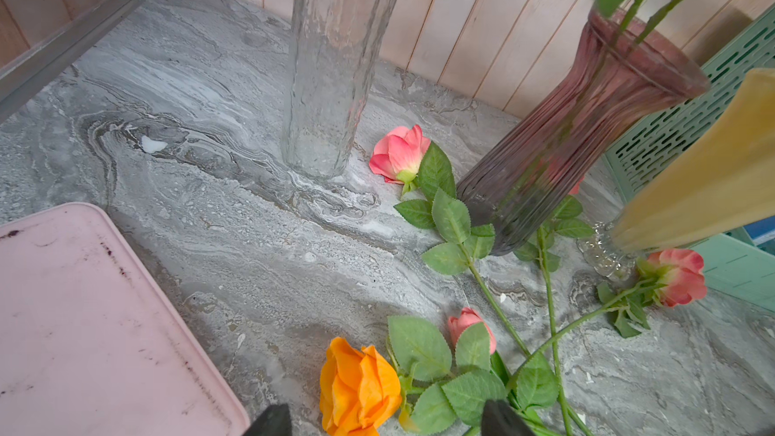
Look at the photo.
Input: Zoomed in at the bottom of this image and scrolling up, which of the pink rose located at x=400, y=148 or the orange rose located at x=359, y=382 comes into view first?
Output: the orange rose
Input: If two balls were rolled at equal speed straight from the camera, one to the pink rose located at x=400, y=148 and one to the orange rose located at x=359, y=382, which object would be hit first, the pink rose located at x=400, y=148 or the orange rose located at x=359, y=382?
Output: the orange rose
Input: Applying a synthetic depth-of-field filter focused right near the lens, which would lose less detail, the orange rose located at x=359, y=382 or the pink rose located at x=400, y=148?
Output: the orange rose
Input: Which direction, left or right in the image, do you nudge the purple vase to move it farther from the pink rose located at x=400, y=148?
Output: right
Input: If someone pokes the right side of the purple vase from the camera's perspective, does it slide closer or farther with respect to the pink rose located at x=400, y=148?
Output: closer
